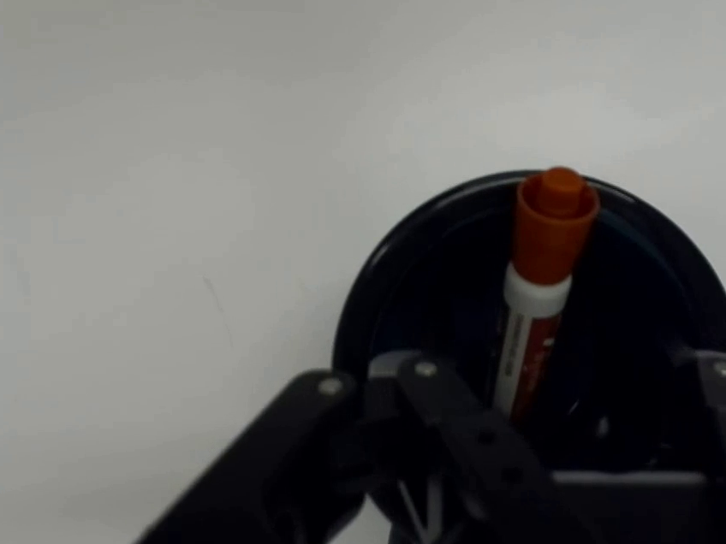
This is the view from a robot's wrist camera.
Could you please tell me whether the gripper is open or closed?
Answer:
The gripper is open.
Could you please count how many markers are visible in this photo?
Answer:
There is one marker visible.
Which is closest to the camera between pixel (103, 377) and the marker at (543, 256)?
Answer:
the marker at (543, 256)
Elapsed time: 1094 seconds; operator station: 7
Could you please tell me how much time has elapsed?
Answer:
1094 seconds
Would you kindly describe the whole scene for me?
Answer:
A dark, round container sits on a plain, pale surface. Inside it is a marker with an orange cap and a white band, leaning toward the rim. Dark gripper parts reach in from the bottom and right edges of the photo.
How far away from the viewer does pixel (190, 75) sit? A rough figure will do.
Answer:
249 millimetres
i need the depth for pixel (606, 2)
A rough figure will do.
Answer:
241 millimetres
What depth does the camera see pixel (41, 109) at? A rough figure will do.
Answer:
252 millimetres
